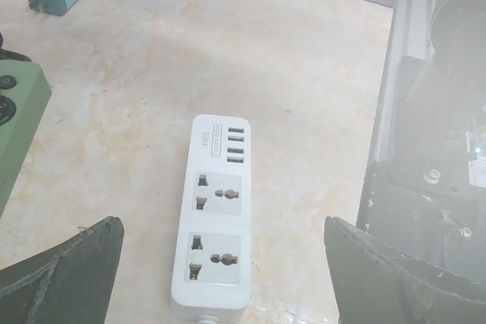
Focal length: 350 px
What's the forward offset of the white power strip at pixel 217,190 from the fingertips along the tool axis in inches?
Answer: 2.9 in
